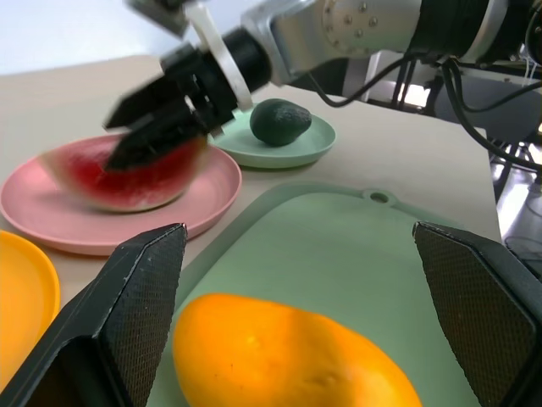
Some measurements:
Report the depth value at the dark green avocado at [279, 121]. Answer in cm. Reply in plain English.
39.6 centimetres, roughly.

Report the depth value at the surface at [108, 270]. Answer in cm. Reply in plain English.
6.8 centimetres, roughly.

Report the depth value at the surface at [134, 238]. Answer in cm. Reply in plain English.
8.1 centimetres, roughly.

